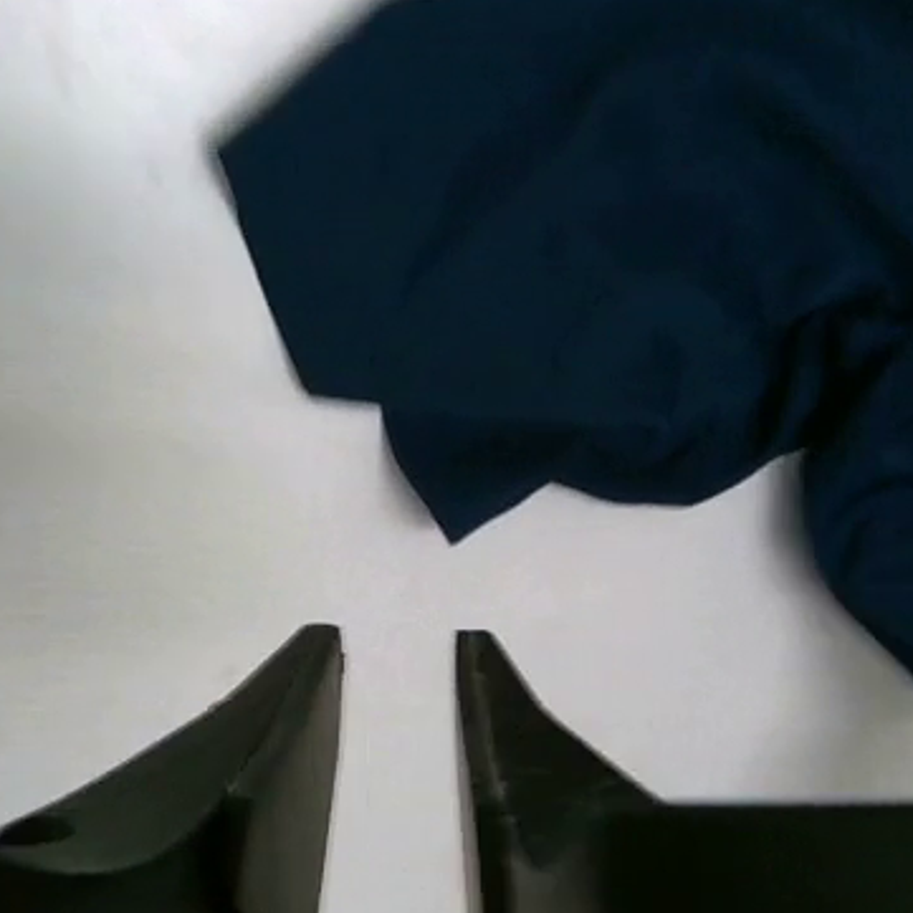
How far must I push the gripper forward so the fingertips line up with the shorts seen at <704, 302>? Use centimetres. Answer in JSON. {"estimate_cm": 20.8}
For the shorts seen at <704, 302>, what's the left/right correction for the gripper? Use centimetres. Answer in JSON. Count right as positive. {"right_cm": 10.1}
